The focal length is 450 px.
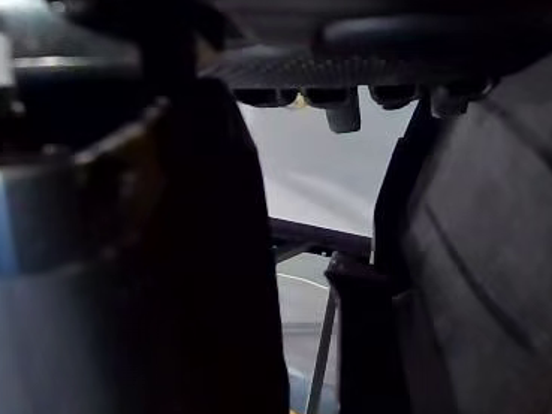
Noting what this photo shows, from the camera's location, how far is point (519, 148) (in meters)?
0.095

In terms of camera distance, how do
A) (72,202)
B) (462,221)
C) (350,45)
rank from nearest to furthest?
1. (72,202)
2. (350,45)
3. (462,221)

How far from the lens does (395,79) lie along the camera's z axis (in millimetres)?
86

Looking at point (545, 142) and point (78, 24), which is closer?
point (78, 24)

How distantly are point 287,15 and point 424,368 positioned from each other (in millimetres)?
82

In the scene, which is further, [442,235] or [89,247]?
[442,235]

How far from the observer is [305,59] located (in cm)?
7.6

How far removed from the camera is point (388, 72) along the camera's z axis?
81 millimetres

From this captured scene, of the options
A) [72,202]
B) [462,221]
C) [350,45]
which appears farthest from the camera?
[462,221]

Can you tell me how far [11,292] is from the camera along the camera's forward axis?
0.047 meters

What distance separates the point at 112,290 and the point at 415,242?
12.5cm

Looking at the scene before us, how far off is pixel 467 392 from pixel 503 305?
0.056 feet

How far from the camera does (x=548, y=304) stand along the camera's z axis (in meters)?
0.068

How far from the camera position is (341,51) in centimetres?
7.0

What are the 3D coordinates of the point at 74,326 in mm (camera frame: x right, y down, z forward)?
(-20, 12, 49)

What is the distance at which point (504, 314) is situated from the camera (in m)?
0.081

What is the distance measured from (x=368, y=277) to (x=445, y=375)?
2.78 inches

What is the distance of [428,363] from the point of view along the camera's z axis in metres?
0.102

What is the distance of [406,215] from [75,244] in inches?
6.00

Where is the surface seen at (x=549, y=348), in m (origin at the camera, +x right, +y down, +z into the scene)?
(0.040, 0.021, 0.063)

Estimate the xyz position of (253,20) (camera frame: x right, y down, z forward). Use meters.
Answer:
(-0.003, -0.026, 0.063)

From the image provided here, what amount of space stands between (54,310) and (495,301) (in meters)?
0.076
